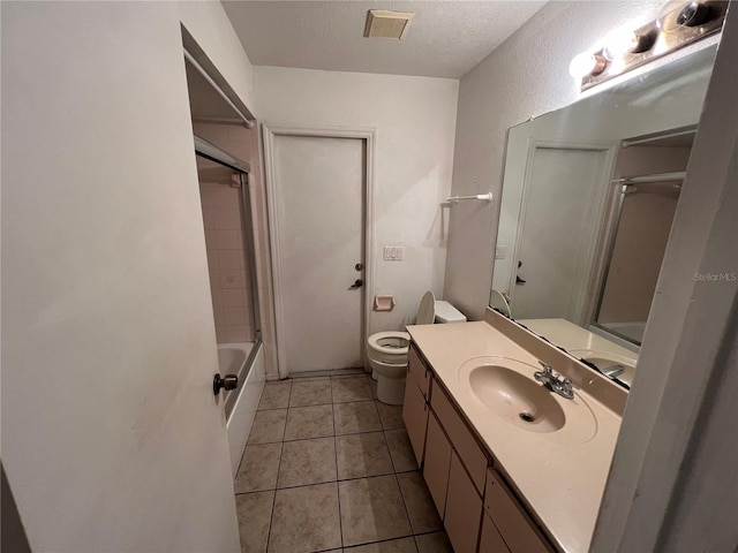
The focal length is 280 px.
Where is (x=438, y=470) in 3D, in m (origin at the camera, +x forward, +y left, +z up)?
(1.23, -0.31, -0.86)

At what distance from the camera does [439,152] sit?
2100 millimetres

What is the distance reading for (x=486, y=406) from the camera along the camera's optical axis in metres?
1.07

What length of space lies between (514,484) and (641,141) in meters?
1.14

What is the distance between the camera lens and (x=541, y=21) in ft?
4.19

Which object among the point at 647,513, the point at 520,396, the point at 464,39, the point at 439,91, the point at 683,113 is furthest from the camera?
the point at 439,91

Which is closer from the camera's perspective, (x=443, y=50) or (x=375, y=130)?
(x=443, y=50)

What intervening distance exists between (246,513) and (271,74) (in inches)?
101

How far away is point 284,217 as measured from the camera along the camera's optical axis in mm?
2129

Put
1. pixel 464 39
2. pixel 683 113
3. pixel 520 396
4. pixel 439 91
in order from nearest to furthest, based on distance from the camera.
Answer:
pixel 683 113
pixel 520 396
pixel 464 39
pixel 439 91

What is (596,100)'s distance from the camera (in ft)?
3.46

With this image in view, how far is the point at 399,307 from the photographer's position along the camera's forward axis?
2348 millimetres

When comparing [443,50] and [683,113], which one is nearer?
[683,113]

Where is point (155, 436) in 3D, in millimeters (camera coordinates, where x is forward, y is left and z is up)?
(549, 424, -317)

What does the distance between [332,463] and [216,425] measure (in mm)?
1028

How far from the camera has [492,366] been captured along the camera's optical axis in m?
1.26

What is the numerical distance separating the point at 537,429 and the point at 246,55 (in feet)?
8.15

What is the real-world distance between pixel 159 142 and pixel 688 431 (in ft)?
3.01

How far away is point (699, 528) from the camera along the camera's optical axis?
0.90 ft

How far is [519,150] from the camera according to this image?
146 centimetres

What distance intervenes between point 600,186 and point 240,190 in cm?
210

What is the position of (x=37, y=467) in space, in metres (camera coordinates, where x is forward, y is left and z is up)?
(0.31, 0.37, -0.22)

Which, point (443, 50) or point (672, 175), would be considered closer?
point (672, 175)
